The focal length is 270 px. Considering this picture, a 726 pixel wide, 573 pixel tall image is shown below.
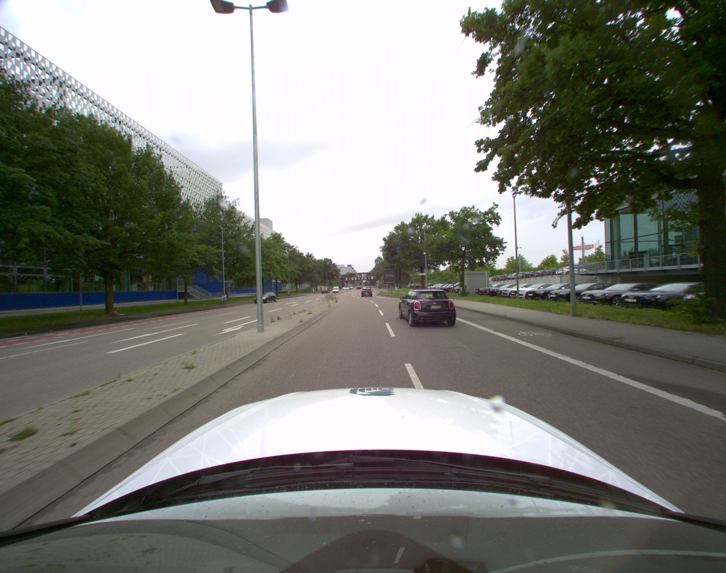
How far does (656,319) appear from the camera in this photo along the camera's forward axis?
8643 mm

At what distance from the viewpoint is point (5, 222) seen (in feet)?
50.4

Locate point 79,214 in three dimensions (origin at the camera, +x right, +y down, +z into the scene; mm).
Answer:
(-20599, -4964, 19397)

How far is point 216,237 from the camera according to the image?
155ft

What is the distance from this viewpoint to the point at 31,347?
9.69 m

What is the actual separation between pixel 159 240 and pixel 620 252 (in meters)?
63.9

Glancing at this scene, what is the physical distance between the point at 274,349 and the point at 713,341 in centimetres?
981

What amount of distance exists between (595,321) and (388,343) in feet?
24.5

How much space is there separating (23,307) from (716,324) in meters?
51.2

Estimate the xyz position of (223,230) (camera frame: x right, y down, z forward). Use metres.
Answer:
(-21.11, -7.81, 39.51)

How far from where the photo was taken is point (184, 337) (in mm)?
9454

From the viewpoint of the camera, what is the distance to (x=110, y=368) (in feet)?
18.5

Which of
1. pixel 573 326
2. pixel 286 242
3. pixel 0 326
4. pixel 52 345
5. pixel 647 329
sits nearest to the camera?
pixel 647 329

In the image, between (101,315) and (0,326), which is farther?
(101,315)

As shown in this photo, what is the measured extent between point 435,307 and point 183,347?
25.4 ft

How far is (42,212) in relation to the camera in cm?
1544

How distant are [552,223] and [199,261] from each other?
118ft

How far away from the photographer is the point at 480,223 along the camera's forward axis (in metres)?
26.9

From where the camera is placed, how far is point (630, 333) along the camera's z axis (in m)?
7.21

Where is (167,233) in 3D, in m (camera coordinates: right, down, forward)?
(-17.56, -4.45, 23.79)

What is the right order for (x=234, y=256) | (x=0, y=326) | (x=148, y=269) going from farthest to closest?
(x=234, y=256), (x=148, y=269), (x=0, y=326)

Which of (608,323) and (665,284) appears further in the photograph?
(665,284)

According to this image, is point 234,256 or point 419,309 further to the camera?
point 234,256
